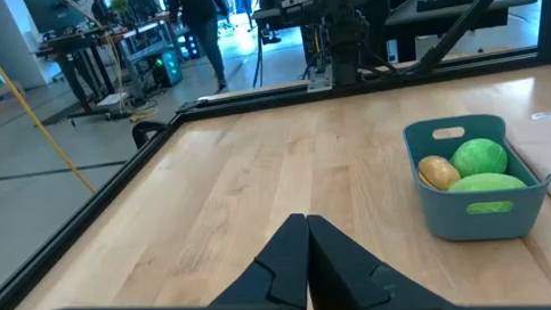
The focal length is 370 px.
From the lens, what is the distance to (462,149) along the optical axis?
0.384 m

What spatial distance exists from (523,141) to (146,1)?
4710mm

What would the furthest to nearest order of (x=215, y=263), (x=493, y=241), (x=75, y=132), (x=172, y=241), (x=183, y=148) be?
(x=75, y=132)
(x=183, y=148)
(x=172, y=241)
(x=215, y=263)
(x=493, y=241)

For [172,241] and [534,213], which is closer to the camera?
[534,213]

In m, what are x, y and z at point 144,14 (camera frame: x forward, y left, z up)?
(4.270, 1.500, 1.607)

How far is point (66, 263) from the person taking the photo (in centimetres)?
42.4

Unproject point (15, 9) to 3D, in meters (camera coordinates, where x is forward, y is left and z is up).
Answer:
(4.902, 3.430, 1.915)

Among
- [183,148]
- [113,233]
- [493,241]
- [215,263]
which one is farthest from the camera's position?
[183,148]

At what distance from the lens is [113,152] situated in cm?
314.5

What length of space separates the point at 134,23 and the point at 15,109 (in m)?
2.666

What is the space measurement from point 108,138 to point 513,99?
11.521 feet

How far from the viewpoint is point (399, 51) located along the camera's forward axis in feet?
3.616

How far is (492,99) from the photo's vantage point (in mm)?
585

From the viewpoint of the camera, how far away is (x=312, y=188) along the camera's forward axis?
461 mm

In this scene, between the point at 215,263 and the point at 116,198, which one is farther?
the point at 116,198

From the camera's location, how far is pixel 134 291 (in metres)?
0.358

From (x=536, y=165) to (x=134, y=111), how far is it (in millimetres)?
3950

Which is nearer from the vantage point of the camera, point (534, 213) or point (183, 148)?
point (534, 213)

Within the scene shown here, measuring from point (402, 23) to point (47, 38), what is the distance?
390.8cm

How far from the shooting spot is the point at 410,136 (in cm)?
42.3

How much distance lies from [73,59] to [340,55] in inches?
154.13

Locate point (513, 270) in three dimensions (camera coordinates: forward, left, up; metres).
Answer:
(0.285, -0.188, -0.091)

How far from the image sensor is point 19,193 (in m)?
2.773
